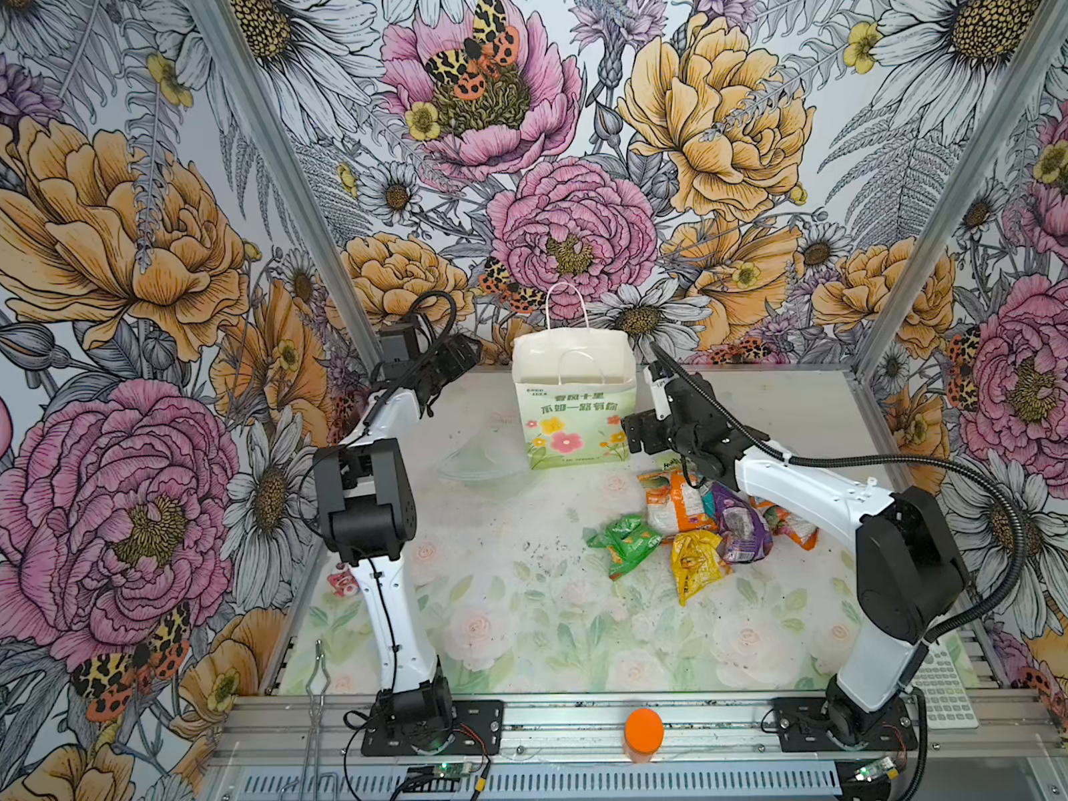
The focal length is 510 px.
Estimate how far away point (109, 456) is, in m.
0.583
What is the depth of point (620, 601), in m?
0.881
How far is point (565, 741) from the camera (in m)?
0.748
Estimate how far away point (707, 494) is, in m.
0.948
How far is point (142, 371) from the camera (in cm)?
62.4
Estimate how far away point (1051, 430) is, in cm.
76.0
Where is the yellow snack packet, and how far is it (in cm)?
(698, 564), 85.3 cm
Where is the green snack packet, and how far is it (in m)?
(629, 542), 0.872 m
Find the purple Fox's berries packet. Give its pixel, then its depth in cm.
(744, 537), 88.6 cm
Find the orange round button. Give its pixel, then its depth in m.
(645, 729), 0.678 m
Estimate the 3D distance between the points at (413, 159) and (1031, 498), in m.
1.172
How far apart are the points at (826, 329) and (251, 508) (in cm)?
121.6
